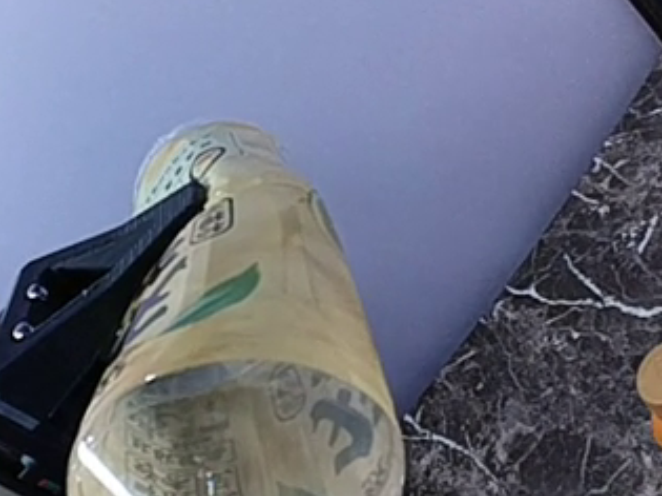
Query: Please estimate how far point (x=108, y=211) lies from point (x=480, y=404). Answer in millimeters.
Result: approx 372 millimetres
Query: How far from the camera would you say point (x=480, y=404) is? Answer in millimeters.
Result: I'd estimate 623 millimetres.
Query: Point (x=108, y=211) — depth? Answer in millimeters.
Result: The camera is 615 millimetres from point (x=108, y=211).
